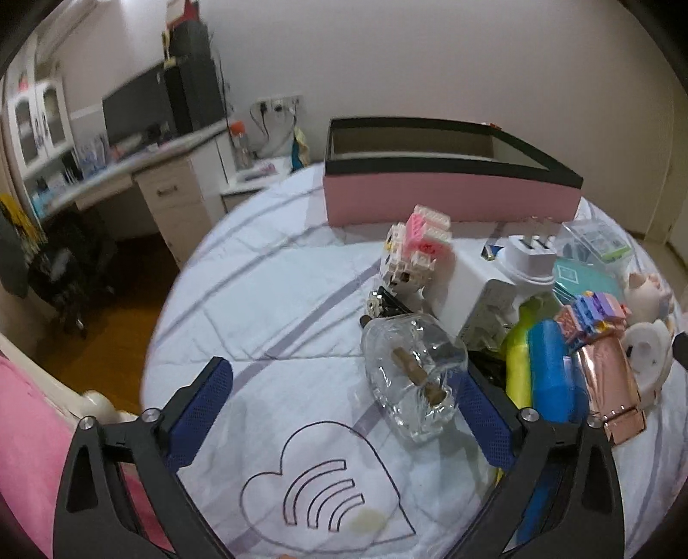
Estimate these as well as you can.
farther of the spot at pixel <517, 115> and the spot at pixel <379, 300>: The spot at pixel <517, 115>.
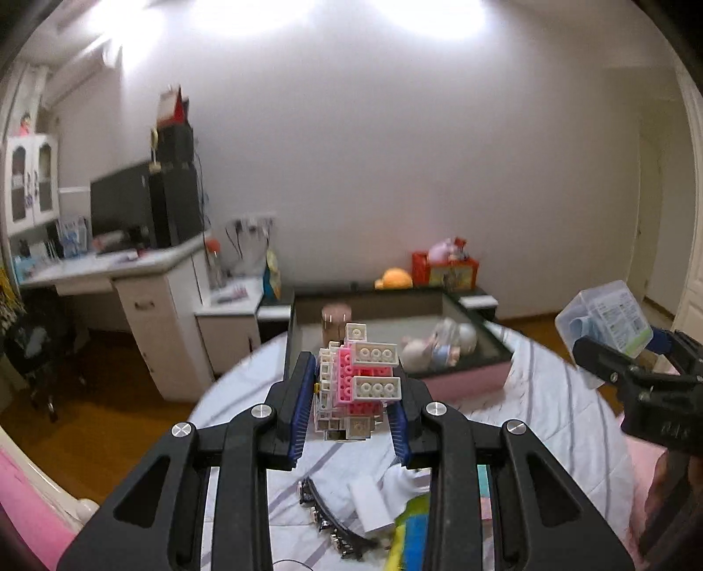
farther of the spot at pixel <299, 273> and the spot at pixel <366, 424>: The spot at pixel <299, 273>.
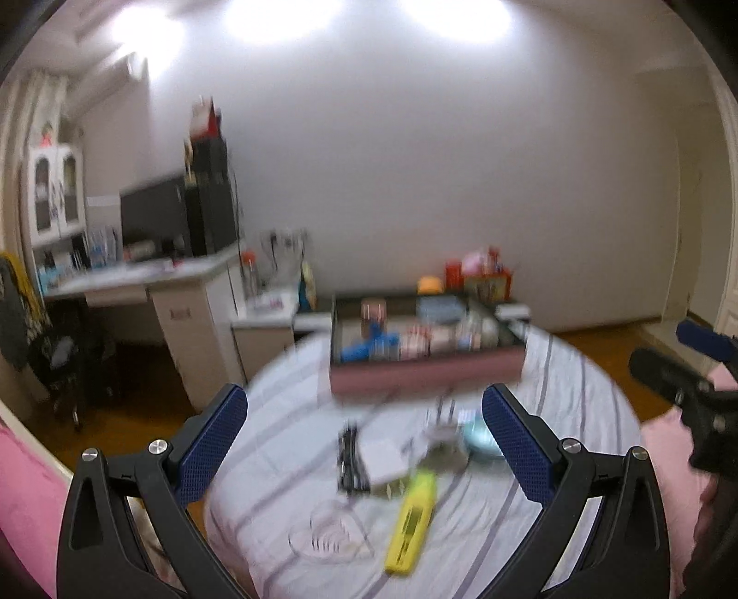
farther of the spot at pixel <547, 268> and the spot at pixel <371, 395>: The spot at pixel <547, 268>.
